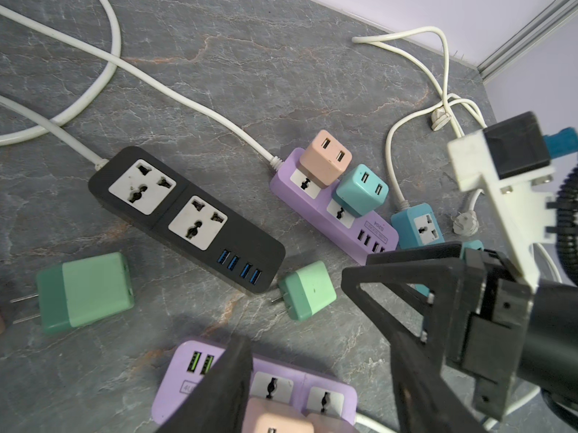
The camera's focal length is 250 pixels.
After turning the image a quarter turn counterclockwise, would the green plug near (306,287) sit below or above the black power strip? above
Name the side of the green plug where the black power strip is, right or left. left
